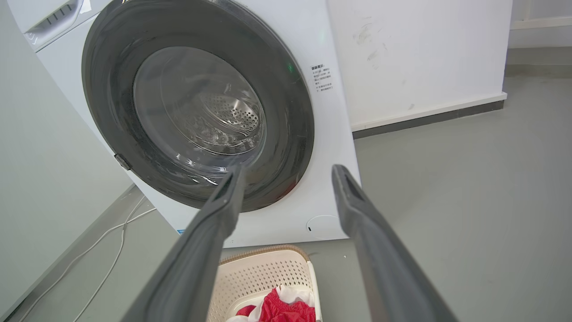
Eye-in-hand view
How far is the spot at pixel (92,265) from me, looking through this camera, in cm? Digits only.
97.0
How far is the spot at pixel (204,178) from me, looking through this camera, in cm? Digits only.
57.6
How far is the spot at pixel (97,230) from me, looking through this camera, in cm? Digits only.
113.7
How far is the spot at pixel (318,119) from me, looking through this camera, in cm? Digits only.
43.6
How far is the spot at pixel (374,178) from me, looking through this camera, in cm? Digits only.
84.7
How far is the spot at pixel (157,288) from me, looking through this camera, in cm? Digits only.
5.8
